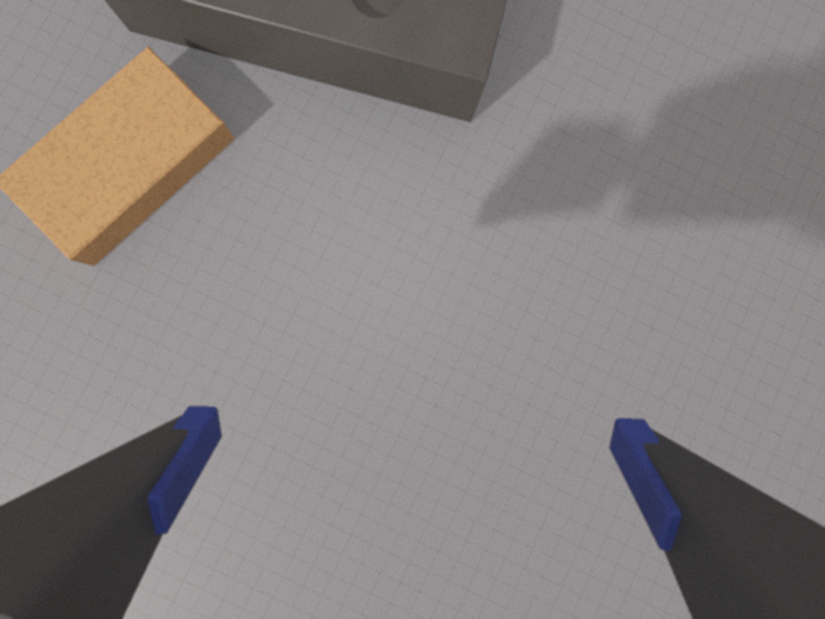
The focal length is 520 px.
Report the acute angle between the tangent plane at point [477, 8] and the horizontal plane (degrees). 0
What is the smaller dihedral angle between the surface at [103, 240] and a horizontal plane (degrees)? 89
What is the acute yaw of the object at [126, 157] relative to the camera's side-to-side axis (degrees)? 45
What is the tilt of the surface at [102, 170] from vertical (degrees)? 90
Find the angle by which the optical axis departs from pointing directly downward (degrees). 5
